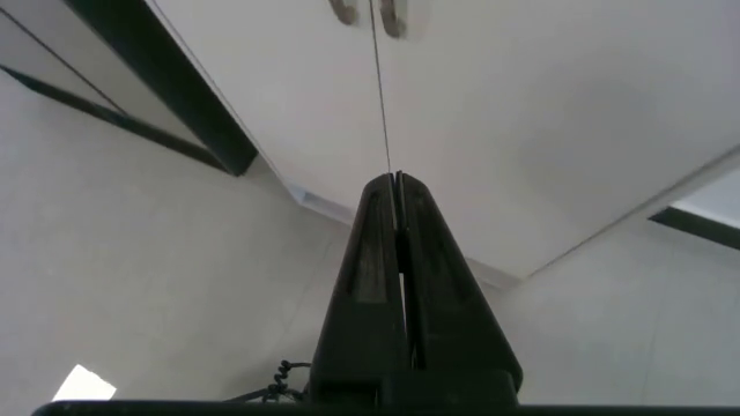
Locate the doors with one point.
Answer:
(522,116)

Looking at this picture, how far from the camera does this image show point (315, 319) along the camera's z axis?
2.385ft
